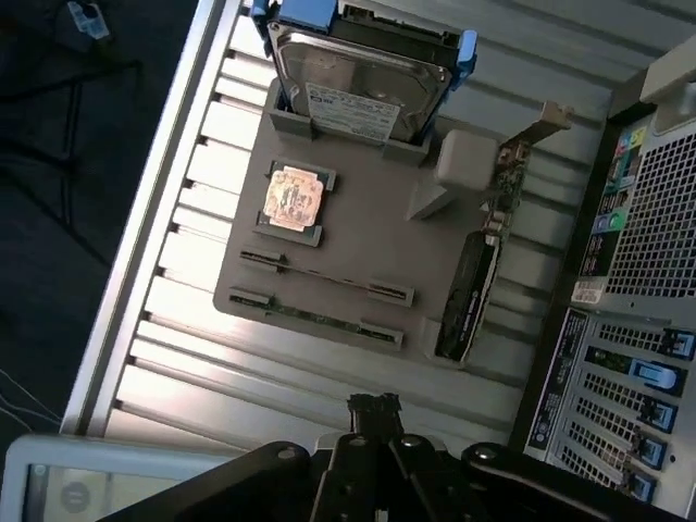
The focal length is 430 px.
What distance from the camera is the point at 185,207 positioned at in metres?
0.370

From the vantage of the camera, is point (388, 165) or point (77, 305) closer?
point (388, 165)

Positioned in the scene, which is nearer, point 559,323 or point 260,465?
point 260,465

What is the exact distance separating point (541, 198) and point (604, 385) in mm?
162

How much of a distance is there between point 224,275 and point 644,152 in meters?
0.344

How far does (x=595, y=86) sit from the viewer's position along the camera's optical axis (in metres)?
0.377

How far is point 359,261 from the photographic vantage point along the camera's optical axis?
0.361m

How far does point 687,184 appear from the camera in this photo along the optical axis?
0.875ft

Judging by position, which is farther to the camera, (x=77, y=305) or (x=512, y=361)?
(x=77, y=305)

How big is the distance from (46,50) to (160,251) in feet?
3.912

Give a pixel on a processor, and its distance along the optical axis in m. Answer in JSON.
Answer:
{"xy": [293, 197], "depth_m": 0.348}

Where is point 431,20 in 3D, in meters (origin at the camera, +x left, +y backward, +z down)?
(-0.075, -0.375, -0.218)

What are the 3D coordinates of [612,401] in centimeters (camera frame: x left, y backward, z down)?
(-18.7, -29.8, 9.6)

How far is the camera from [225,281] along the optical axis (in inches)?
14.22

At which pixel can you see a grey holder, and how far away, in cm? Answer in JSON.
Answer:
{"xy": [369, 240], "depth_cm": 36.2}

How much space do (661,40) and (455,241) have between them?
10.31 inches

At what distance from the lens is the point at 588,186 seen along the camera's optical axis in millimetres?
358

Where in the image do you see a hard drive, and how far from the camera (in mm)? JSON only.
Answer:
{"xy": [364, 82], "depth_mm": 248}

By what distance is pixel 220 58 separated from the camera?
37.2cm

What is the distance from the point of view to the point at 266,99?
365 mm
